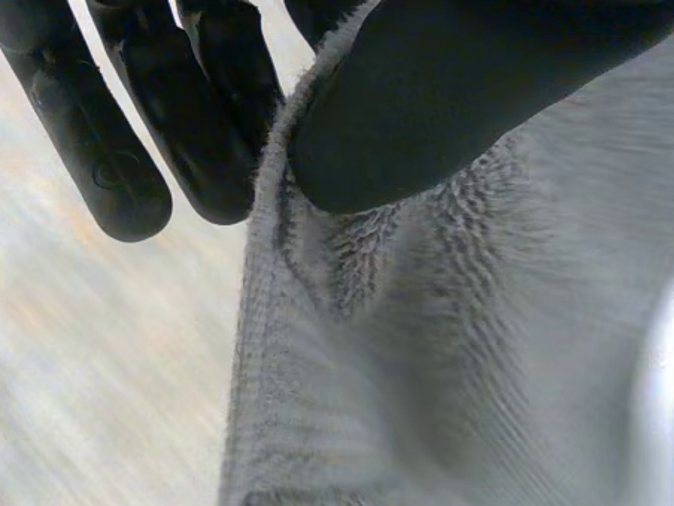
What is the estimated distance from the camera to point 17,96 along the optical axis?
0.53 meters

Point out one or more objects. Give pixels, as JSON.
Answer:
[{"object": "towel", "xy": [410, 390]}]

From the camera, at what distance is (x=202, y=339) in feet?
1.84

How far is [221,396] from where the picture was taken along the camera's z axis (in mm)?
562

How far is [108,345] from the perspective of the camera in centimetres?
54.2

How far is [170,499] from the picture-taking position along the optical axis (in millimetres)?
550

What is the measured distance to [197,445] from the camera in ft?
1.83

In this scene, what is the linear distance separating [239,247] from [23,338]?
0.22 metres

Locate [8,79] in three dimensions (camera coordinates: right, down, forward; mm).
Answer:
(-315, -166, 530)

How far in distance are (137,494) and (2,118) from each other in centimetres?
37.9

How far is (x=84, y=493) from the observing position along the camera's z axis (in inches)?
21.04

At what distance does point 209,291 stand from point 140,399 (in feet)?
0.39

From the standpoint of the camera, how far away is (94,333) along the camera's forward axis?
21.26 inches

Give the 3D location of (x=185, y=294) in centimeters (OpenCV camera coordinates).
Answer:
(-14.6, 4.0, 55.8)
